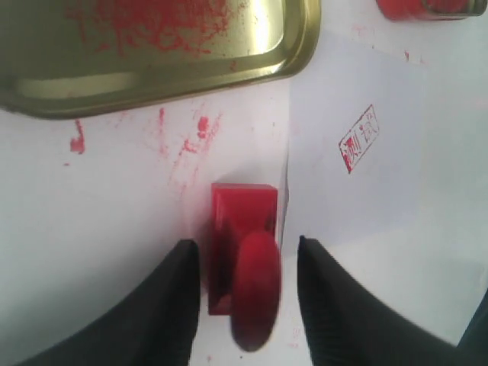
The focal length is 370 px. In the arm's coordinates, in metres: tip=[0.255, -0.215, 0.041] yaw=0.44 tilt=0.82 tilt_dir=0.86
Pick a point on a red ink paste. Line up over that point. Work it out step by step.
Red ink paste: pixel (77, 142)
Going straight down, the gripper lands at: (207, 252)
Error right in the image ~ -0.045 m
Error up in the image ~ 0.039 m
Image right, in the arm's axes = (cos(yaw), sin(yaw)) = (cos(0.44), sin(0.44)) = (0.905, 0.426)
Image up, in the arm's axes = (-sin(yaw), cos(yaw)) = (-0.426, 0.905)
Move = error right * image right + error up * image up = -0.045 * (0.905, 0.426) + 0.039 * (-0.426, 0.905) = (-0.057, 0.016) m
Target = tip + move = (0.255, -0.215) + (-0.057, 0.016) = (0.198, -0.199) m
Distance to move = sqrt((-0.057)**2 + 0.016**2) = 0.059 m
Lined up before moving (within 0.02 m)? 0.059 >= 0.02, so no
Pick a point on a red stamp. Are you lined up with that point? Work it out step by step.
Red stamp: pixel (360, 137)
Going straight down, the gripper lands at: (207, 252)
Error right in the image ~ 0.105 m
Error up in the image ~ 0.043 m
Image right, in the arm's axes = (cos(yaw), sin(yaw)) = (cos(0.44), sin(0.44)) = (0.905, 0.426)
Image up, in the arm's axes = (-sin(yaw), cos(yaw)) = (-0.426, 0.905)
Move = error right * image right + error up * image up = 0.105 * (0.905, 0.426) + 0.043 * (-0.426, 0.905) = (0.077, 0.084) m
Target = tip + move = (0.255, -0.215) + (0.077, 0.084) = (0.332, -0.131) m
Distance to move = sqrt(0.077**2 + 0.084**2) = 0.114 m
Lined up (within 0.02 m)? 0.114 >= 0.02, so no
